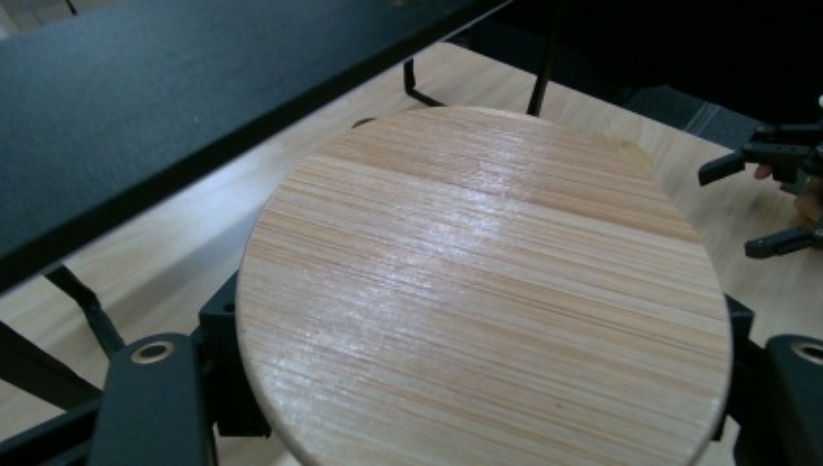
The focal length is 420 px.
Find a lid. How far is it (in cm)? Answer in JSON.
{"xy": [486, 292], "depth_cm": 7.0}
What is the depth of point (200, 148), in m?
0.21
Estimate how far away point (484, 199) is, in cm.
8.3
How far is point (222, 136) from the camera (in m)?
0.21
